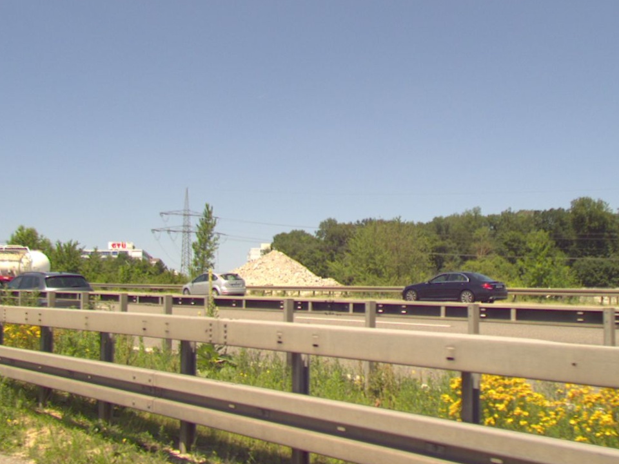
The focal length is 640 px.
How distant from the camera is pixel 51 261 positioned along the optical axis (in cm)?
3804

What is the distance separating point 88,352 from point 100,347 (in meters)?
0.20

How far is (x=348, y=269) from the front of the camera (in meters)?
69.1

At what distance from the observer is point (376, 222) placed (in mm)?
70759

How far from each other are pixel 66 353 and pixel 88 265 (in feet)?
207

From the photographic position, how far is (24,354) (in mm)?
11287

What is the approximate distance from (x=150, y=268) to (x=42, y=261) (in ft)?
83.0

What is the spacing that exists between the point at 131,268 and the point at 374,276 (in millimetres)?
24889

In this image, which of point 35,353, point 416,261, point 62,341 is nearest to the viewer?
point 62,341

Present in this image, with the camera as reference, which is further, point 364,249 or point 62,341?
point 364,249

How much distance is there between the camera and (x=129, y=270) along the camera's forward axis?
67.1m

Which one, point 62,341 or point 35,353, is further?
point 35,353

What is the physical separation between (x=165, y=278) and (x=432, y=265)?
29.6 m

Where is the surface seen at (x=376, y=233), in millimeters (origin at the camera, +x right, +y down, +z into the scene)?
(7272, 230, 69264)

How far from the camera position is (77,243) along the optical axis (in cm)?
7835

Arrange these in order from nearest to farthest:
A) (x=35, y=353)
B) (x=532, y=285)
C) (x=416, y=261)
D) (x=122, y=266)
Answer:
(x=35, y=353) → (x=532, y=285) → (x=122, y=266) → (x=416, y=261)

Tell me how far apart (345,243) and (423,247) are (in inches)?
377

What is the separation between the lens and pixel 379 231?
225ft

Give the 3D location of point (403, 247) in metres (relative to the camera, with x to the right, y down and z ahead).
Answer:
(10.20, 1.65, 68.92)

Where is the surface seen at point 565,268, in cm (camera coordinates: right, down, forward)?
(1985, 273, 4861)

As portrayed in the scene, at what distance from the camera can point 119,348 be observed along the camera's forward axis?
32.8ft

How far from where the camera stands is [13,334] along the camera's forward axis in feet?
37.1

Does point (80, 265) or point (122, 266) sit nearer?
point (122, 266)
